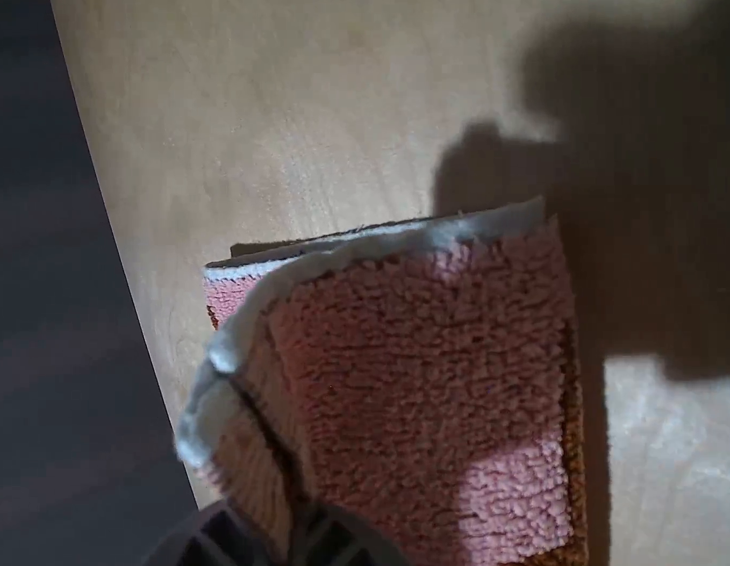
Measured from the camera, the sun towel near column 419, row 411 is 124 millimeters away.
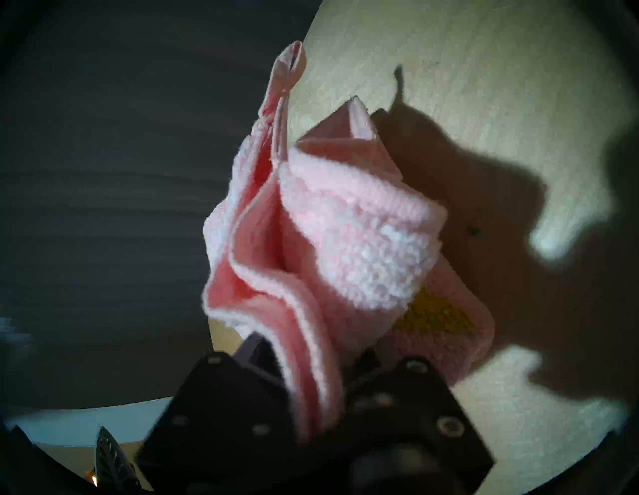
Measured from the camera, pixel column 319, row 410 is 61 millimeters away.
